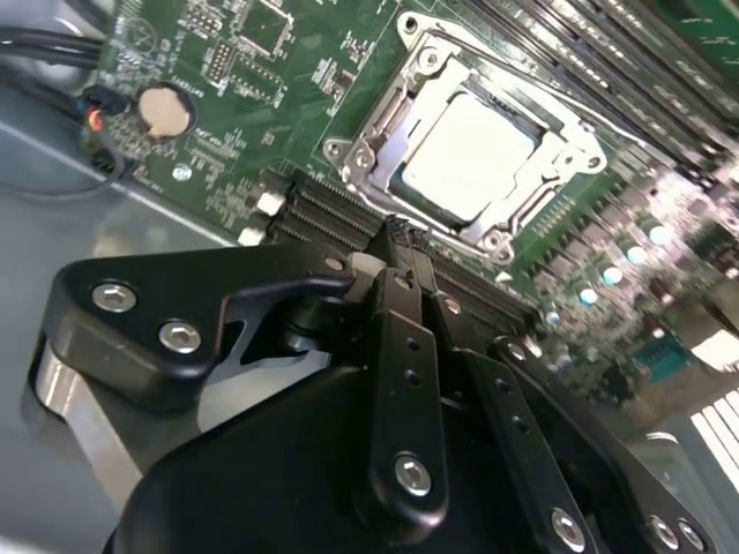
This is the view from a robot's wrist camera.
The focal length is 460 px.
What is the distance between the camera and the silver cpu cover located at [469, 159]?

~18.5 cm

What is the distance between the camera and the coin battery located at [162, 111]?

~18.4 cm

What is the distance between the camera and the spot at [553, 124]?

~18.1 cm

What is the distance between the camera and the spot at [351, 410]?

~7.8 cm

What is the distance between the camera and the spot at [577, 206]?

~20.2 cm

What is the distance between the camera and the spot at [619, 76]?

~17.0 cm

Depth reading at the spot at [21, 255]?

~15.3 cm

How far is the spot at [651, 395] located from the silver cpu cover located at [469, 159]?

~16.6 cm

